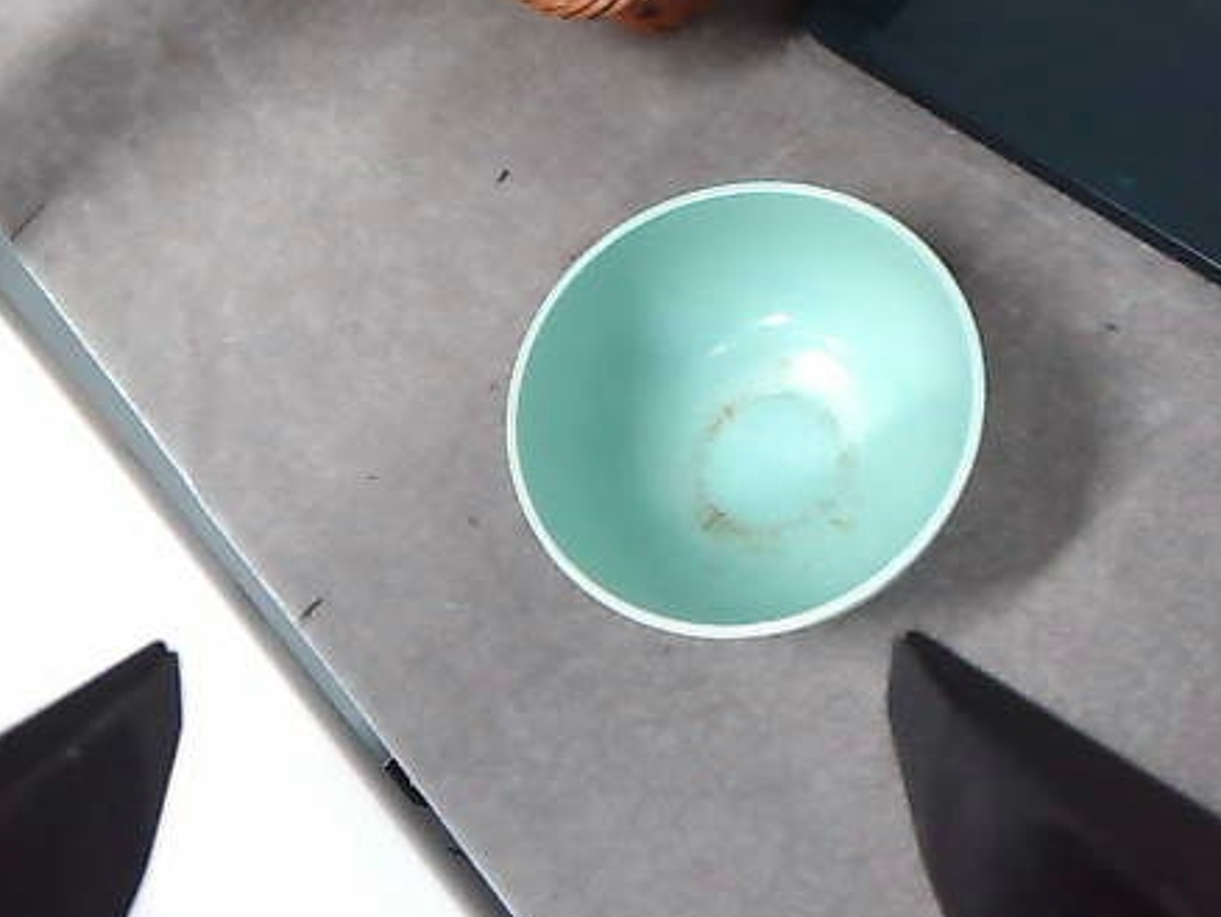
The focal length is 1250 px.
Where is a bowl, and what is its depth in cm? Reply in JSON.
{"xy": [745, 394], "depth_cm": 37.1}
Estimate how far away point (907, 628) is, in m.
0.33
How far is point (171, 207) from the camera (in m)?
0.48
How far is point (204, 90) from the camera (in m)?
0.50
